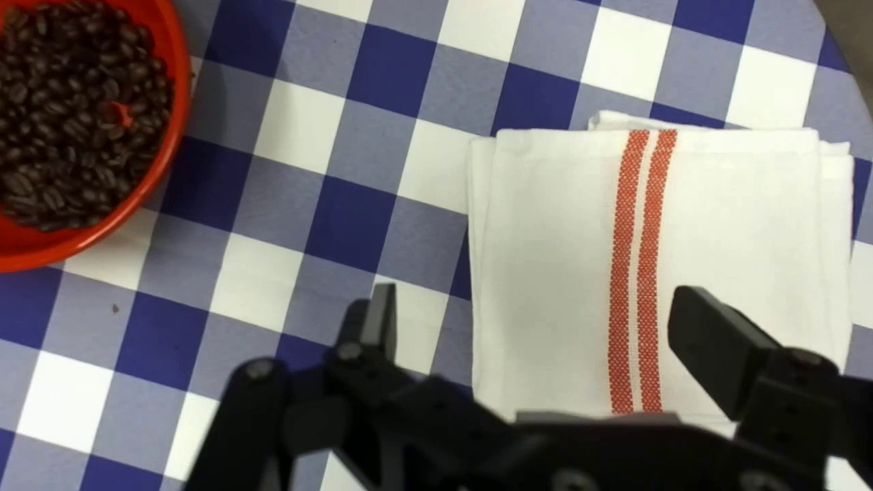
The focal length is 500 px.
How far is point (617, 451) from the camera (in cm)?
8.9
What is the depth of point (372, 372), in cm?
10.9
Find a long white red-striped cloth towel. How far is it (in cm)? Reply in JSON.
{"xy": [631, 209], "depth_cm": 25.1}
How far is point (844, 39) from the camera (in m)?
0.27
